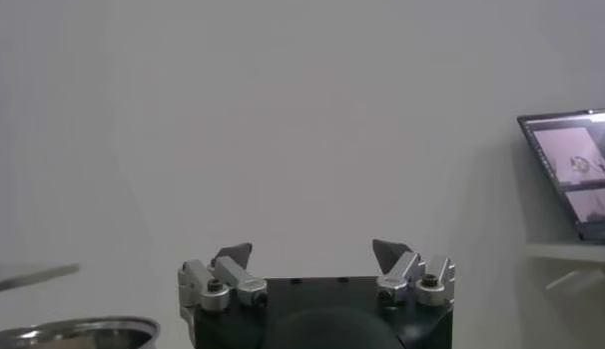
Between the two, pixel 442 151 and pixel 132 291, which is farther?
pixel 442 151

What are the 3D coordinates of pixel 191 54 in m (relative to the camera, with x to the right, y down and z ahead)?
(-0.194, -0.208, 0.573)

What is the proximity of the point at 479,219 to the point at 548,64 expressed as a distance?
1.182 ft

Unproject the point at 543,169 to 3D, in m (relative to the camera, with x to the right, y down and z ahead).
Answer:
(0.428, -0.009, 0.576)

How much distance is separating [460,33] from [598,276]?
18.92 inches

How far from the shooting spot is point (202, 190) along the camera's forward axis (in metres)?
0.557

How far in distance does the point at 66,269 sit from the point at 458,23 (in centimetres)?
83.2

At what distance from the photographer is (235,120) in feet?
1.885

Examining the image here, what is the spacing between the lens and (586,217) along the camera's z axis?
0.526m

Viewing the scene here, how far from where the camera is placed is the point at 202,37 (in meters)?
0.579

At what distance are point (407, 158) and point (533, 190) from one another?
0.255 metres

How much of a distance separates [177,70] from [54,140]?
8.91 inches

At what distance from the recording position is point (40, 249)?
1.698 ft

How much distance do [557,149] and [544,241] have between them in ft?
0.564

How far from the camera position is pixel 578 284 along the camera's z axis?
1.665 feet

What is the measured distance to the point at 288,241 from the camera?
0.569m

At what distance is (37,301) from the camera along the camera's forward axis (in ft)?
1.643

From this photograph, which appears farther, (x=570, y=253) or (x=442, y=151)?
(x=442, y=151)

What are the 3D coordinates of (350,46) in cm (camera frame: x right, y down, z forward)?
(9.1, -23.9, 61.7)

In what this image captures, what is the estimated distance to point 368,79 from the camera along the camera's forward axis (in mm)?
616

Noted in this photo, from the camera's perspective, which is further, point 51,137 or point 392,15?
point 392,15
